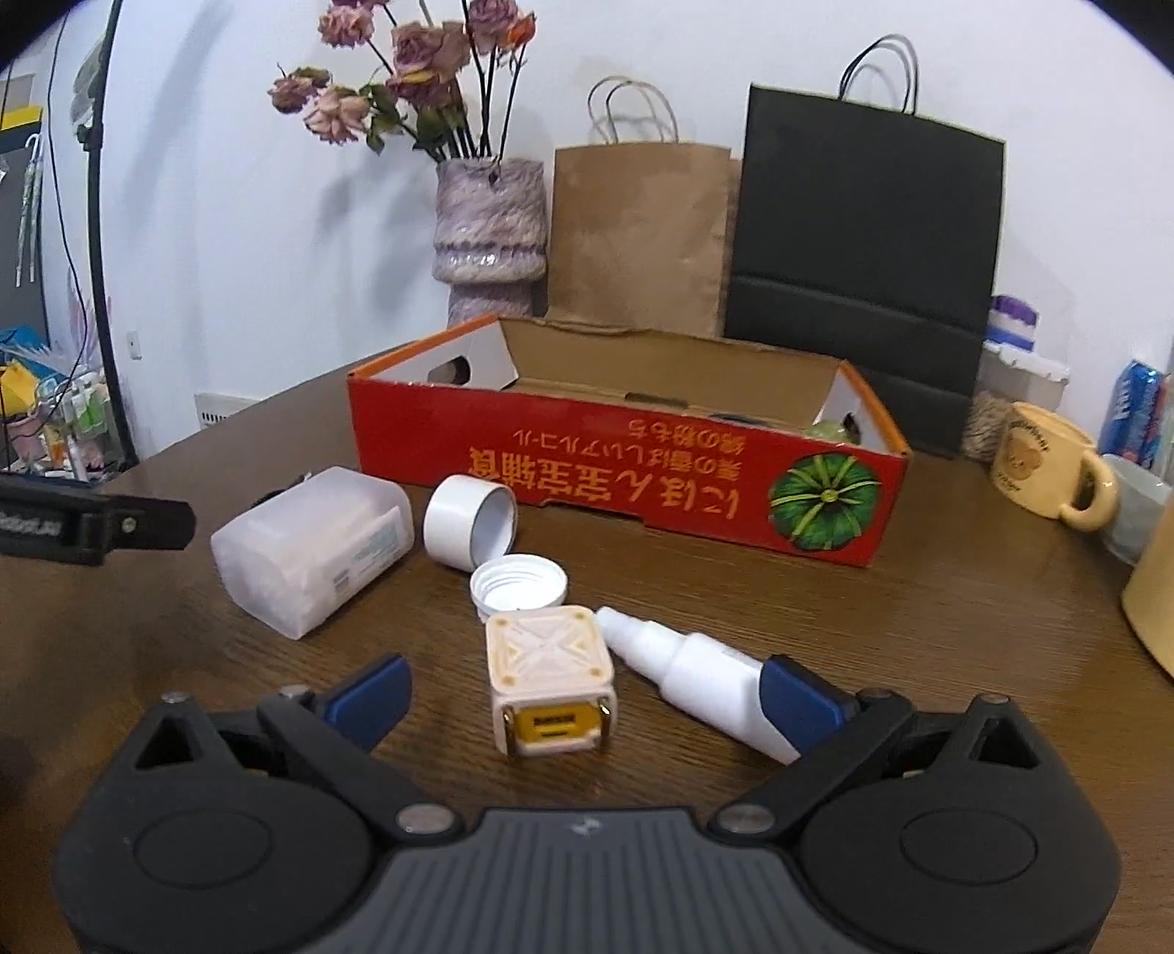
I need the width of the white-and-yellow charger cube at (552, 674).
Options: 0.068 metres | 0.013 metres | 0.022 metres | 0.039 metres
0.039 metres
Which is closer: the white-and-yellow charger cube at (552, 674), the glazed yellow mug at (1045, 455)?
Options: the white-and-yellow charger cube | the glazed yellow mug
the white-and-yellow charger cube
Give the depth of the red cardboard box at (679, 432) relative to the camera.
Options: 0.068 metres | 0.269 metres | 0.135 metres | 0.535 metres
0.269 metres
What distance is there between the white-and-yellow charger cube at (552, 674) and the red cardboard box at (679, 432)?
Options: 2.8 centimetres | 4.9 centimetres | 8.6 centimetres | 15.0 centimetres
15.0 centimetres
